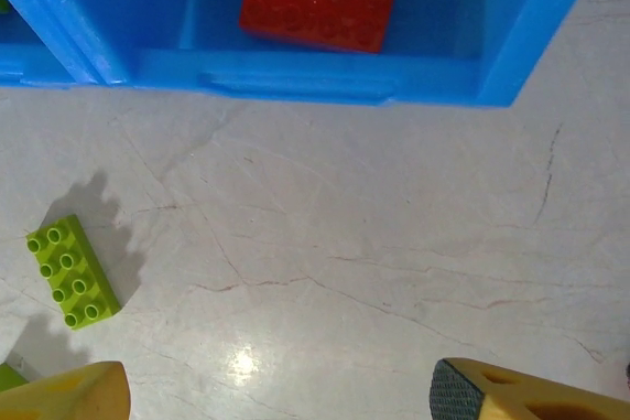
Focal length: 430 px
[request] Along the camera's left-right direction, which way would the lime-green brick at (3, 378) have to move to get farther from the red lego at (314, 3): right or left?
[reply] left
[request] If the lime-green lego at (82, 290) slid straight away from the gripper, which way would it move across this image, right or left?
[reply] left
[request] Sweeping your gaze from the left side of the picture, which of the red lego at (314, 3) or the lime-green lego at (82, 290) would you notice earlier?
[reply] the lime-green lego
[request] Would the red lego at (314, 3) need a longer hook than the lime-green brick at (3, 378) to pull it in to the camera?
[reply] no
[request] Is the blue bin at (142, 21) most distant from the right or left edge of the photo?
[reply] right
[request] Panning which way, left or right, would carry the blue bin at (142, 21) out of view before it ever reaches the centre?
[reply] right
